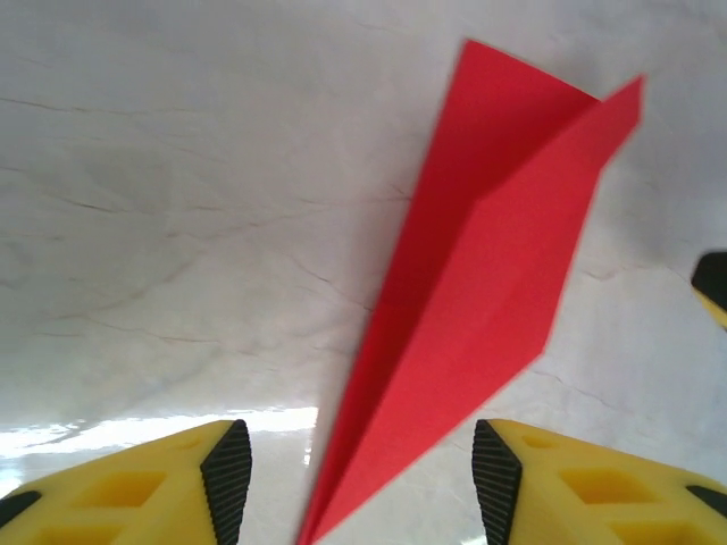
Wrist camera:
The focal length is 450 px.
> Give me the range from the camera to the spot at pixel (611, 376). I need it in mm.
231 millimetres.
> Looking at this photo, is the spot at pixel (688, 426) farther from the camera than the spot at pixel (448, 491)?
Yes.
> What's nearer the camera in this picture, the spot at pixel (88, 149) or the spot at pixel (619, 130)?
The spot at pixel (88, 149).
